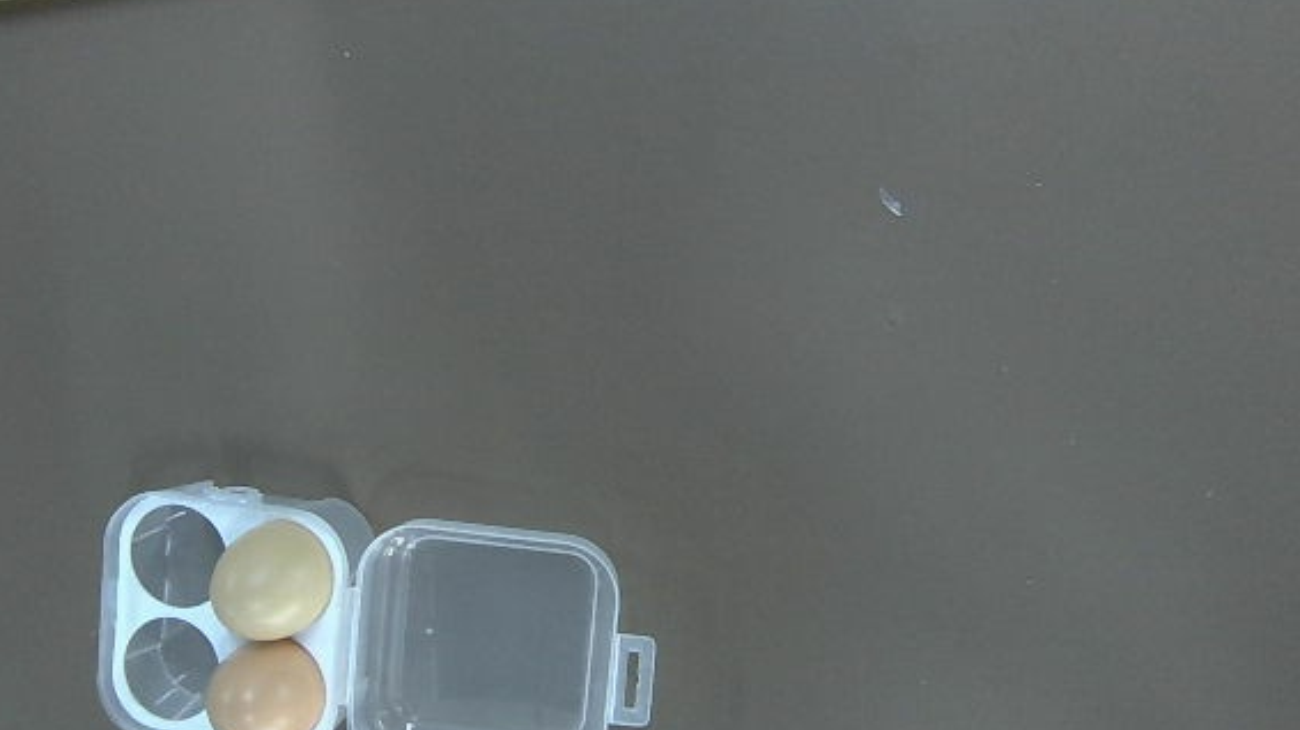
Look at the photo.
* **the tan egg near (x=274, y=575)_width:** 4 centimeters
